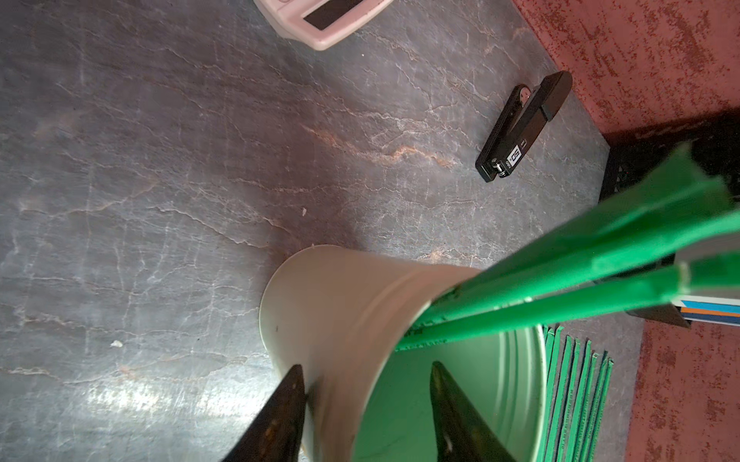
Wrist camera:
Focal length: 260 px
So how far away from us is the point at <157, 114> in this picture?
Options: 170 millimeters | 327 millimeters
170 millimeters
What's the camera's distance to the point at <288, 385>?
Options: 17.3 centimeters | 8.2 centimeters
8.2 centimeters
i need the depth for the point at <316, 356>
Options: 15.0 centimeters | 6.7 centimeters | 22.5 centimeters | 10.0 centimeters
10.0 centimeters
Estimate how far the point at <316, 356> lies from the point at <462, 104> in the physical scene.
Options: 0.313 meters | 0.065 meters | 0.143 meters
0.313 meters
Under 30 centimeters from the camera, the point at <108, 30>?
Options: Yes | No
Yes
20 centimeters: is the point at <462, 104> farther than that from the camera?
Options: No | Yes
Yes
